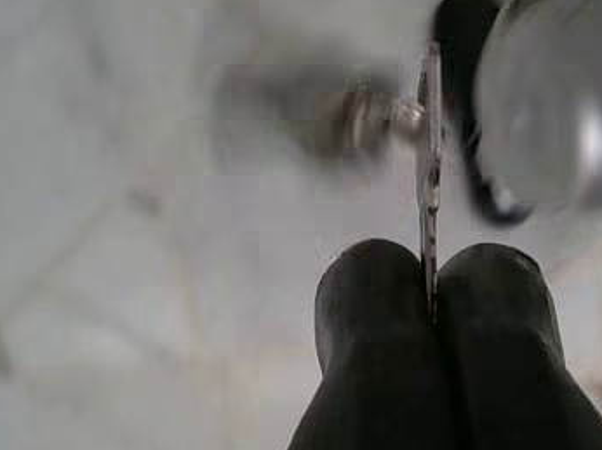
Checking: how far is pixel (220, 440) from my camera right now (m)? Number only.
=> 0.689
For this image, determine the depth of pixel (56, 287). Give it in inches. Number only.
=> 27.4
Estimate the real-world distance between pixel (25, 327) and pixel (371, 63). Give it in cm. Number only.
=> 42.0
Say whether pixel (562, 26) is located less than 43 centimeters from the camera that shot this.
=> yes
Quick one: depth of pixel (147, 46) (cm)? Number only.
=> 63.6
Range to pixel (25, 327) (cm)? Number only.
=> 71.3
